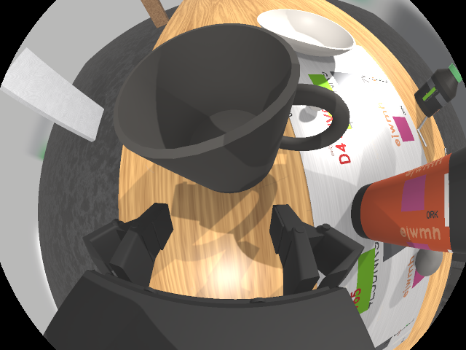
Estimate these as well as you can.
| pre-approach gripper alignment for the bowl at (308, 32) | Right 13cm, up 23cm. |
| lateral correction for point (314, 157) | Right 8cm. |
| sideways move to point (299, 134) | Right 7cm. |
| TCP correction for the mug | Left 0cm, up 8cm. |
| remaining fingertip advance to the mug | 6cm. |
